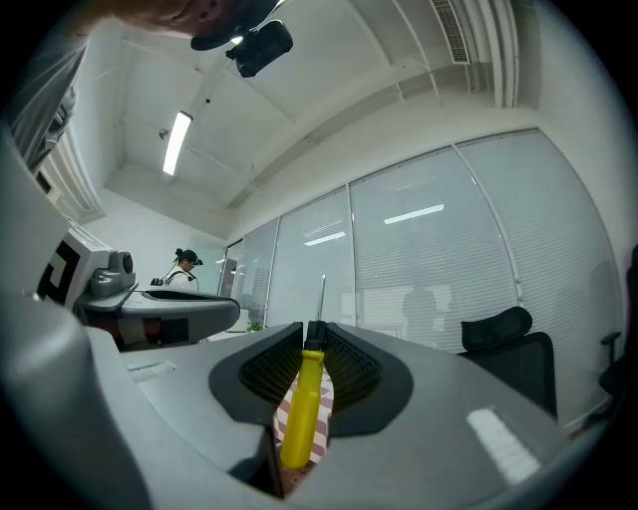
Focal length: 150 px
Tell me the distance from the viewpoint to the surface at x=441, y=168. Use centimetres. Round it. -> 89
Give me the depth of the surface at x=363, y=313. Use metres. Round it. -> 0.98
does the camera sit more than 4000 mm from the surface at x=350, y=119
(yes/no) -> no
